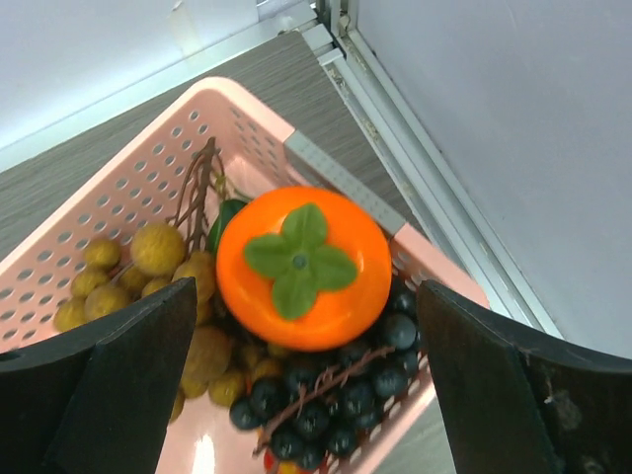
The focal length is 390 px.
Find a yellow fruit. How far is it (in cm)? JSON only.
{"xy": [156, 249], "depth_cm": 18.9}
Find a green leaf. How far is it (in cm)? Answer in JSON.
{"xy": [334, 271], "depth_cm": 16.7}
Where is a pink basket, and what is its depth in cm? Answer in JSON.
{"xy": [269, 155], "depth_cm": 24.3}
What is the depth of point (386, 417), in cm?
18.5
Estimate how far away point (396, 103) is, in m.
0.323
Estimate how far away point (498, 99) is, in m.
0.231
